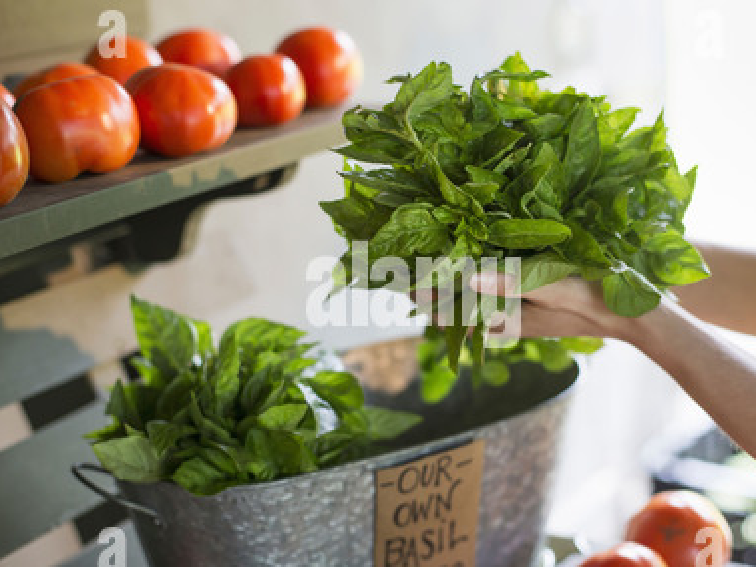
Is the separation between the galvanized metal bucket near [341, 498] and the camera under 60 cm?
No

